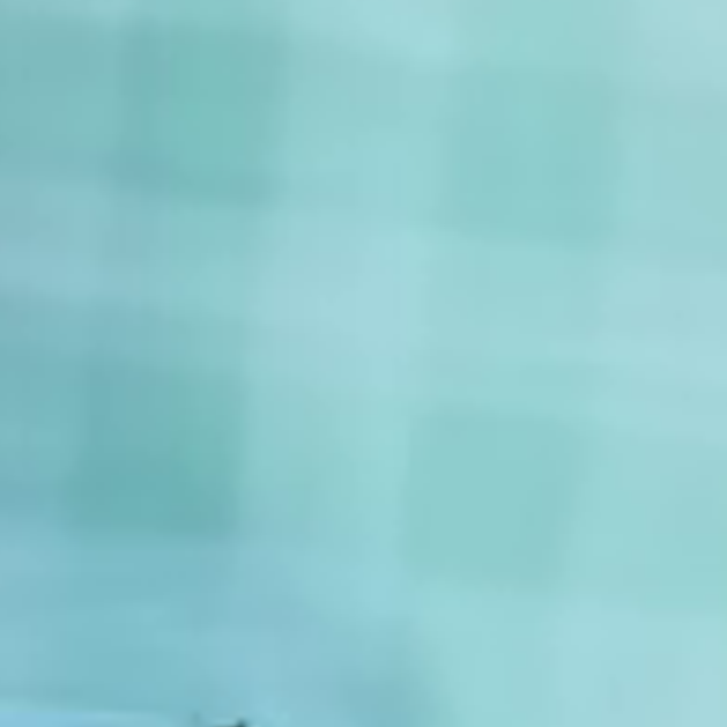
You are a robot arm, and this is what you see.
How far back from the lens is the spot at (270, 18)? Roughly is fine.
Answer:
Around 418 millimeters
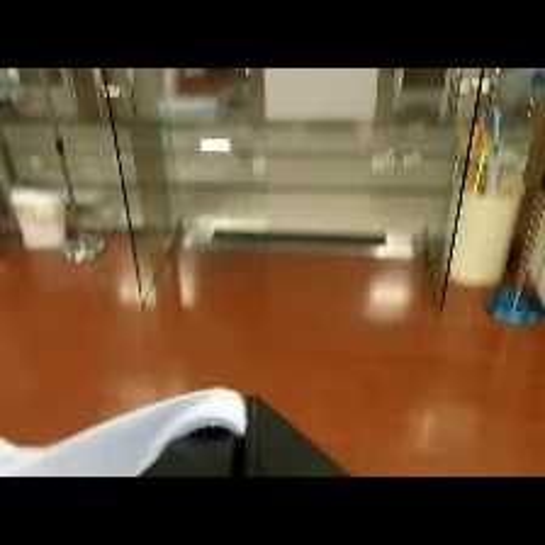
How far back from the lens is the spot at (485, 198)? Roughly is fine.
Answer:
Around 1015 millimeters
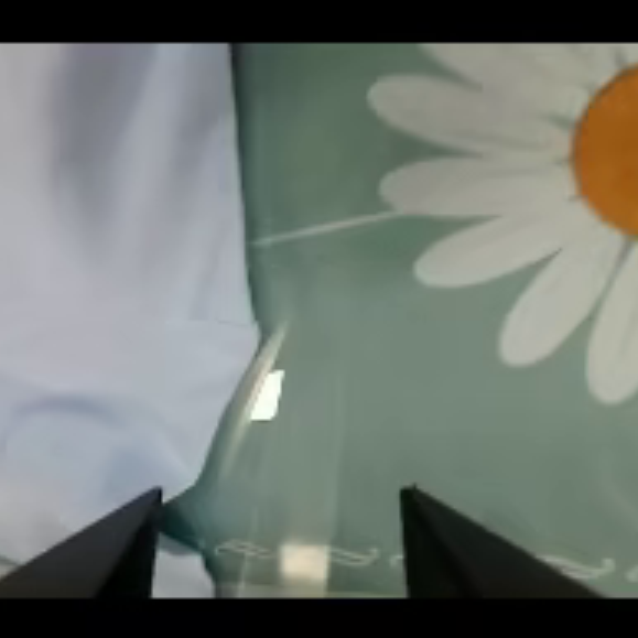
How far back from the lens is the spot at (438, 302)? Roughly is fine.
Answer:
Around 184 millimeters
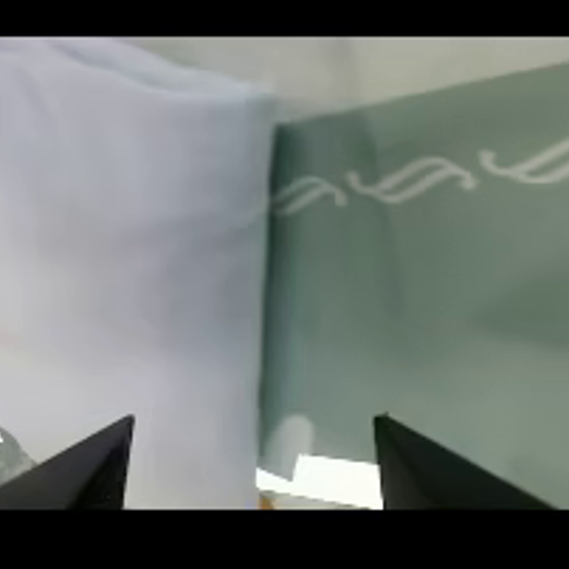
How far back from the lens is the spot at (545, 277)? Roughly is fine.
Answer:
Around 161 millimeters
